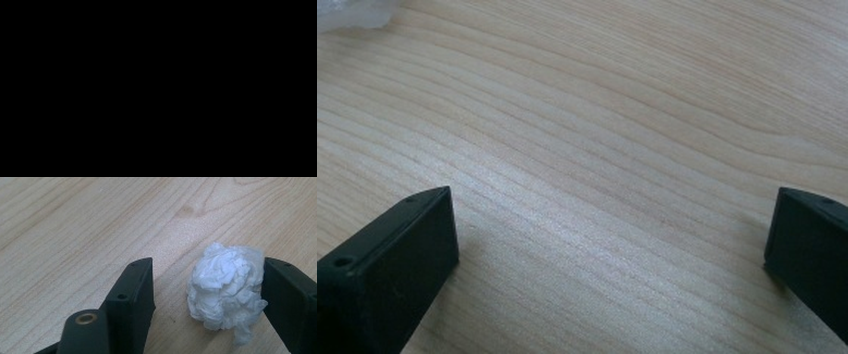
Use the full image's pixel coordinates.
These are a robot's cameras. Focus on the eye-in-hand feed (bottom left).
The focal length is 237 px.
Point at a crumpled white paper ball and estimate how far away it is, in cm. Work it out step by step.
Position in the image: (226, 285)
Edge pixels: (208, 328), (250, 248)
Size in pixels = sqrt((250 - 208)**2 + (328 - 248)**2) = 90 px
Real size ~ 3.5 cm
Distance = focal length * real size / size in pixels = 237 * 3.5 / 90 = 9.2 cm
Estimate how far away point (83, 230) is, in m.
0.125
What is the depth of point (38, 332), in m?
0.109
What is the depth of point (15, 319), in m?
0.110
